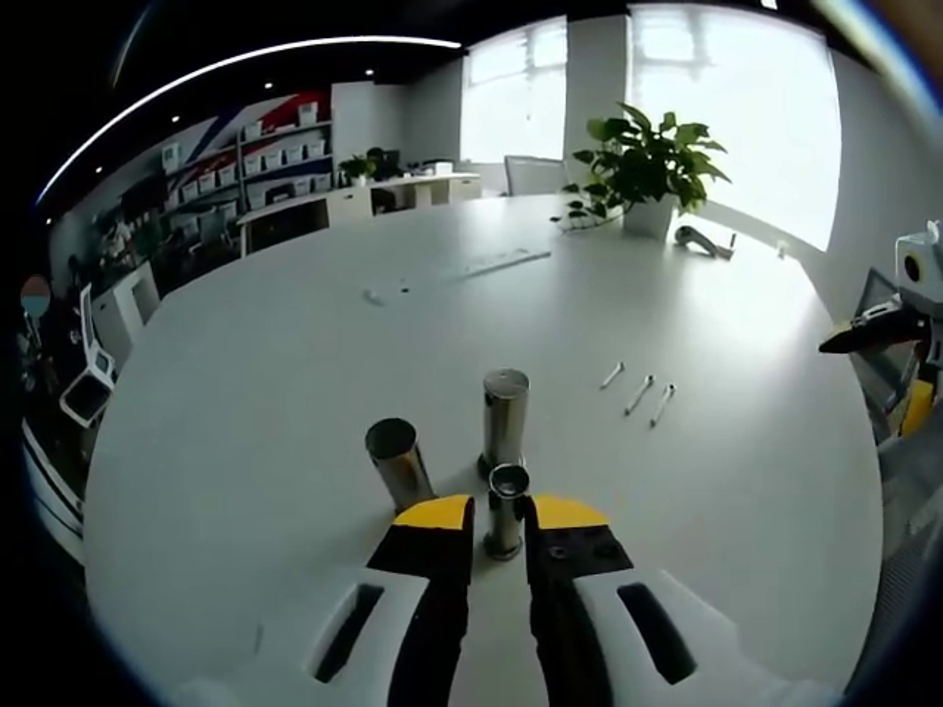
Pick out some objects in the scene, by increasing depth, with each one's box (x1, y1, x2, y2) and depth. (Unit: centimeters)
shiny metal cylinder: [483, 464, 529, 561]; 9.3 cm
shiny metal cylinder: [365, 418, 435, 514]; 10.4 cm
shiny metal cylinder: [479, 368, 530, 479]; 12.8 cm
green potted plant: [563, 103, 729, 240]; 58.3 cm
office chair: [504, 156, 569, 196]; 145.5 cm
green potted plant: [339, 155, 376, 186]; 257.5 cm
white storage bin: [264, 149, 283, 171]; 324.4 cm
white storage bin: [305, 138, 326, 159]; 354.5 cm

